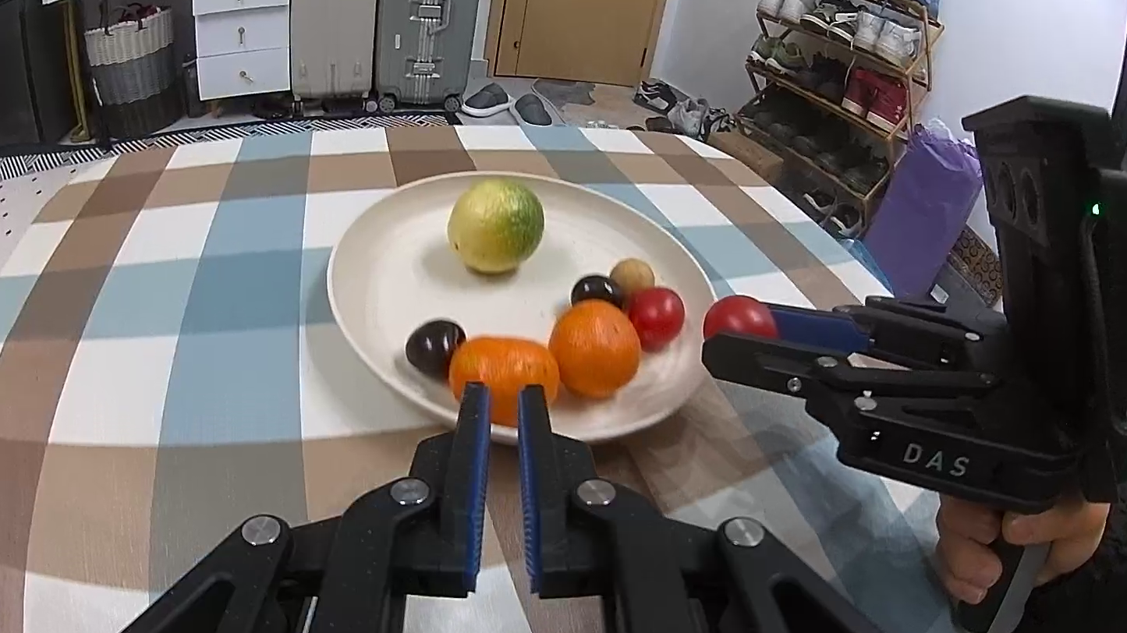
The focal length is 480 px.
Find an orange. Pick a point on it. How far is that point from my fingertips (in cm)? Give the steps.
Where the fingertips would meet: pixel (502, 397), depth ≈ 13.1 cm
Orange: pixel (597, 348), depth ≈ 18.7 cm
Forward = object depth - fingertip depth = 18.7 - 13.1 = 5.6 cm
Right of the fingertips ≈ 3.7 cm
Down from the fingertips ≈ -0.4 cm
Distance = √(forward² + right² + down²) = √(5.6² + 3.7² + (-0.4)²) = 6.7 cm
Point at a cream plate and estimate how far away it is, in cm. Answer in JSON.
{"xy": [393, 274], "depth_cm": 25.0}
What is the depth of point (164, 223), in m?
0.264
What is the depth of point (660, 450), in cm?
19.1
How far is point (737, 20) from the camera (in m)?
1.782
